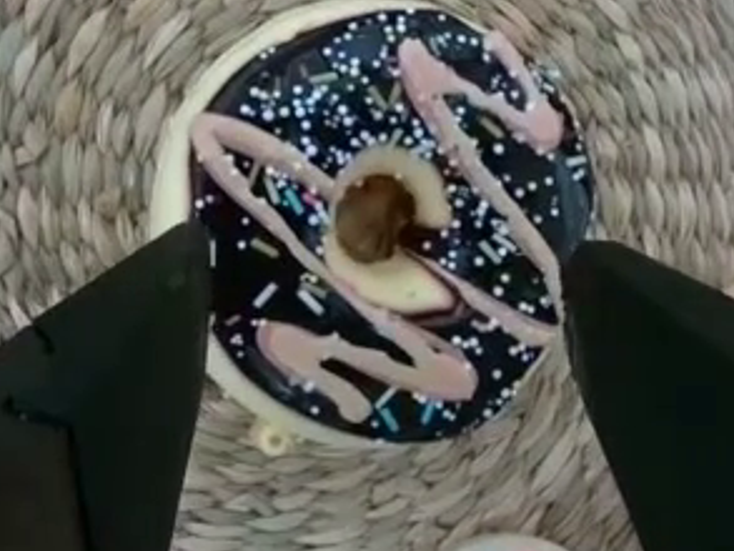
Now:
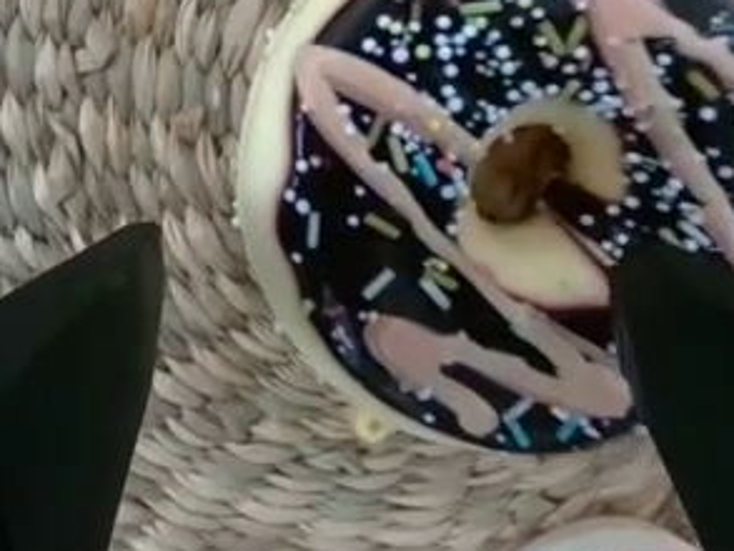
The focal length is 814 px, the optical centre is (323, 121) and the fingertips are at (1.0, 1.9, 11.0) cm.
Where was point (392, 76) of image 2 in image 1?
[263, 131]
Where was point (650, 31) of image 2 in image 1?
[447, 89]
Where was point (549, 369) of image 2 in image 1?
[408, 360]
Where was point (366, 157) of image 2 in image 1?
[248, 193]
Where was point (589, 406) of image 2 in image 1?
[443, 391]
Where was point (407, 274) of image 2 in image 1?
[287, 286]
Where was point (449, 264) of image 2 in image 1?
[319, 277]
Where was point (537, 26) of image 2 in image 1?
[366, 89]
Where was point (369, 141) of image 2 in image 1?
[249, 181]
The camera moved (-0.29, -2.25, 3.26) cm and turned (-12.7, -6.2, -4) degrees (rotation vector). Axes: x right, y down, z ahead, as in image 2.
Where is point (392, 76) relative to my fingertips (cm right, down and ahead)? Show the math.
In image 1: (263, 131)
Lens distortion: small
Corrected for the turn = (263, 131) rotated by (12.7, 6.2, 4) degrees = (357, -53)
Parallax in y = -53 - 76 = -129 px
Pixels from centre = -53 - 121 = -174 px
Depth = (focal length × move down - pixels from centre × move ahead) / parallax = (814 × (-2.25) - (-174) × 3.26) / (-129) = (-1831.5 - (-567.24)) / (-129) = -1264.26 / (-129) = 9.8 cm
Right of the camera = (x - centre x) × depth / focal length = (392 - 323) × 9.8 / 814 = 0.8 cm
Down from the camera = (y - centre y) × depth / focal length = (76 - 121) × 9.8 / 814 = -0.5 cm
From the fingertips = (right, down, depth) - fingertips = (0.8, -0.5, 9.8) - (1.0, 1.9, 11.0) = (-0.2, -2.4, -1.2) cm
Between the fingers? no
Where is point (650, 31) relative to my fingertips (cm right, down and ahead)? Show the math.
In image 1: (447, 89)
Lens distortion: small
Corrected for the turn = (447, 89) rotated by (12.7, 6.2, 4) degrees = (554, -87)
Parallax in y = -87 - 31 = -118 px
Pixels from centre = -87 - 121 = -208 px
Depth = (focal length × move down - pixels from centre × move ahead) / parallax = (814 × (-2.25) - (-208) × 3.26) / (-118) = (-1831.5 - (-678.08)) / (-118) = -1153.42 / (-118) = 9.8 cm
Right of the camera = (x - centre x) × depth / focal length = (650 - 323) × 9.8 / 814 = 3.9 cm
Down from the camera = (y - centre y) × depth / focal length = (31 - 121) × 9.8 / 814 = -1.1 cm
From the fingertips = (right, down, depth) - fingertips = (3.9, -1.1, 9.8) - (1.0, 1.9, 11.0) = (2.9, -3.0, -1.2) cm
Between the fingers? no
